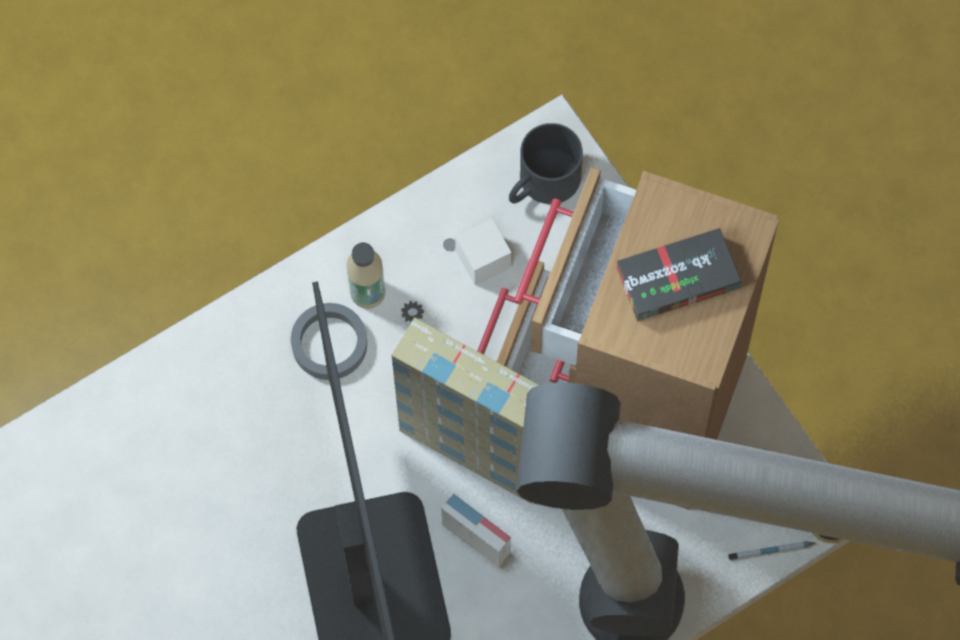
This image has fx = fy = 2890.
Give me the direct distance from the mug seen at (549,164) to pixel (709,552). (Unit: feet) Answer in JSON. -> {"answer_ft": 1.9}
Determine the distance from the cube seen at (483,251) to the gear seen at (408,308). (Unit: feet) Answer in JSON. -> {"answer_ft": 0.4}
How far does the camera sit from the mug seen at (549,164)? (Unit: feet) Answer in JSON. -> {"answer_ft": 13.0}
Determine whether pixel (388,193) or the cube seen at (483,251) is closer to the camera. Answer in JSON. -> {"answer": "cube seen at (483,251)"}
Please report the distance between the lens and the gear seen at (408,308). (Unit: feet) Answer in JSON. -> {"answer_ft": 12.7}
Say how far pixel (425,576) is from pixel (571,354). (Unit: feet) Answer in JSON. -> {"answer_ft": 1.5}
